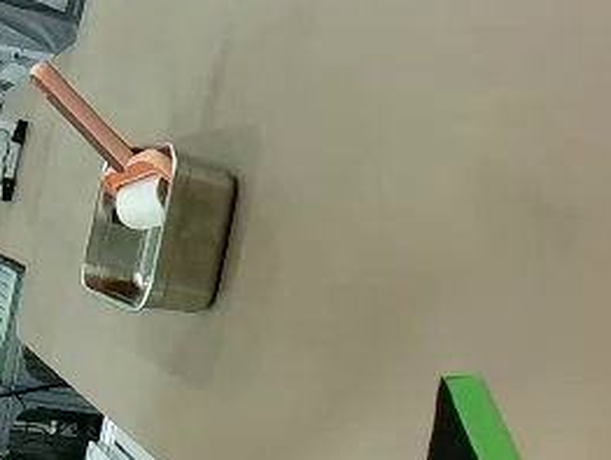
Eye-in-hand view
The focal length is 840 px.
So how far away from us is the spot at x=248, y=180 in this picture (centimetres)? Looks like 61.6 cm.
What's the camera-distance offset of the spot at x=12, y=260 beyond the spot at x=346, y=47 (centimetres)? The spot at x=12, y=260 sits 178.0 cm further back.
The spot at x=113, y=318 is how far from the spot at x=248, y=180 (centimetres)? The distance is about 26.6 cm.
